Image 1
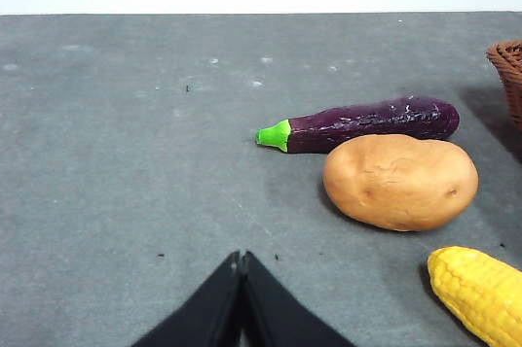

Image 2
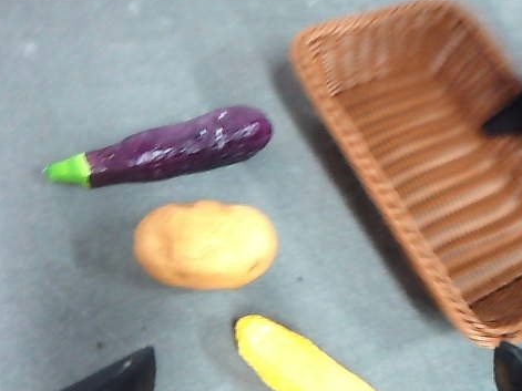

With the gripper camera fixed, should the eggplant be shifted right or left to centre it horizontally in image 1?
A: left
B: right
A
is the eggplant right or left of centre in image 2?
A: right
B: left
B
